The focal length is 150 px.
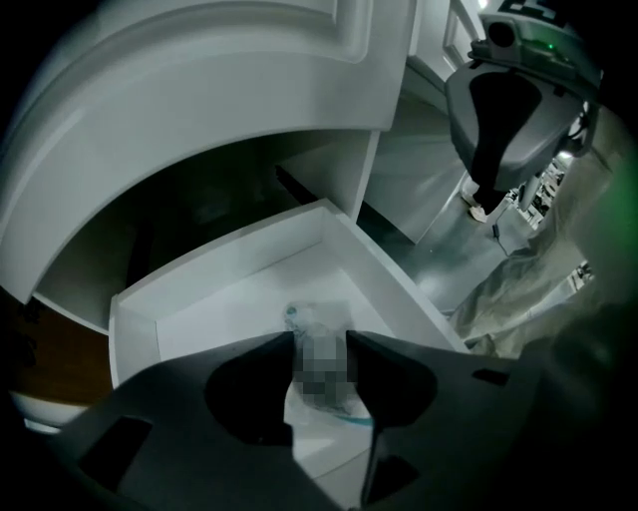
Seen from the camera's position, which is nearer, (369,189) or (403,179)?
(403,179)

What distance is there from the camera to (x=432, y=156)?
488 millimetres

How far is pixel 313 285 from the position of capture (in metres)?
0.225

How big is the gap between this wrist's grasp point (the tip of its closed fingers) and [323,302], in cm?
10.2

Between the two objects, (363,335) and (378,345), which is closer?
(378,345)

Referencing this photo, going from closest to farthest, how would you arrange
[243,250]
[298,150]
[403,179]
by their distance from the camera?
[243,250] < [298,150] < [403,179]

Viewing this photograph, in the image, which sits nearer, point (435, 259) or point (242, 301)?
point (242, 301)

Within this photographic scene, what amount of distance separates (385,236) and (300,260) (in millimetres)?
650

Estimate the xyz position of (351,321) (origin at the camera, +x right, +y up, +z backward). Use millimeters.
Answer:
(43, -93, -197)

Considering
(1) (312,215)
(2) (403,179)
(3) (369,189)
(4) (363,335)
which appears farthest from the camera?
(3) (369,189)

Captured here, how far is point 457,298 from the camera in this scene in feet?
1.921

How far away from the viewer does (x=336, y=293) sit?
21.9cm

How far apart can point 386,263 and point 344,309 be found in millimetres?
94

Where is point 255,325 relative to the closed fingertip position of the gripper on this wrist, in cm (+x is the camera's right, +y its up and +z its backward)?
(-9.8, -4.5, -7.9)

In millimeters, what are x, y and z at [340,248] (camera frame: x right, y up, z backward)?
(30, 11, -219)

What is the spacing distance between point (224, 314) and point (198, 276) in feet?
0.221

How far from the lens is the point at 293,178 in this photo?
296mm

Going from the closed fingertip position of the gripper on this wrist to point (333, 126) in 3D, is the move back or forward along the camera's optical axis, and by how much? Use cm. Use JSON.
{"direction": "back", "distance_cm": 2.5}

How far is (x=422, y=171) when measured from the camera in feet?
1.825

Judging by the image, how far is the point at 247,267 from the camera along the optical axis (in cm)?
21.2

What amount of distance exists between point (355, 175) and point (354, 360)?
18.1cm

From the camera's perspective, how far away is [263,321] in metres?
0.193

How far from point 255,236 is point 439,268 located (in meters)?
0.869

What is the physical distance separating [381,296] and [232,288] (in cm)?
21.7

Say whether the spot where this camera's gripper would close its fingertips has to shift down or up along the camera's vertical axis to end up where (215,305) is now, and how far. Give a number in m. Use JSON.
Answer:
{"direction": "down", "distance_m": 0.024}

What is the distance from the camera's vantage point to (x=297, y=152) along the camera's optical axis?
0.239m

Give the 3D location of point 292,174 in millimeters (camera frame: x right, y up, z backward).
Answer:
(-58, 171, -292)
